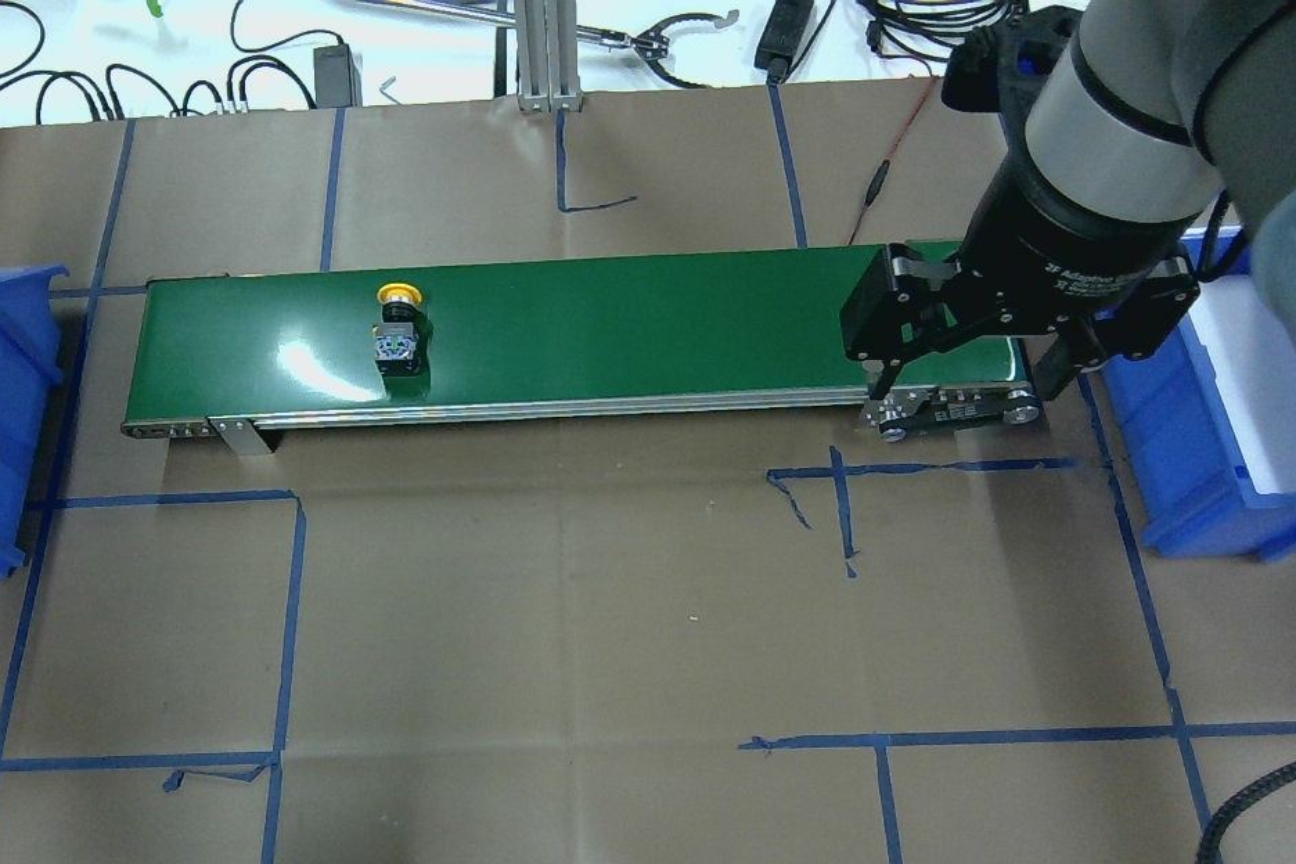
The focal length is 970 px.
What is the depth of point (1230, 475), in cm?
71.7
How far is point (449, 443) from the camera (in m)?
0.907
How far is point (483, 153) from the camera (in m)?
1.051
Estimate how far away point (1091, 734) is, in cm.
77.1
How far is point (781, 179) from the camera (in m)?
1.015
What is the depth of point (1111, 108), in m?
0.331
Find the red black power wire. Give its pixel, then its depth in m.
(877, 183), 1.001 m
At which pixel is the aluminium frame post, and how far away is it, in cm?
(547, 33), 97.8 cm
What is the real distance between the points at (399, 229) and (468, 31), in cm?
38.7
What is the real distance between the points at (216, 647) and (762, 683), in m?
0.466
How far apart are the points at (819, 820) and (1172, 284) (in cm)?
47.4
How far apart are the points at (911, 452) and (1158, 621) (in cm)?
23.9
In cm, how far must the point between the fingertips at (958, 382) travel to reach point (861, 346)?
8.8
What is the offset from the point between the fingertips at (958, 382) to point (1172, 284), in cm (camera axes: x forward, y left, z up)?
-9.6, -5.6, 3.3
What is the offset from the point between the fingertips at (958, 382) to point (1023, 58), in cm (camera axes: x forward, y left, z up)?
-12.3, 2.5, 12.3
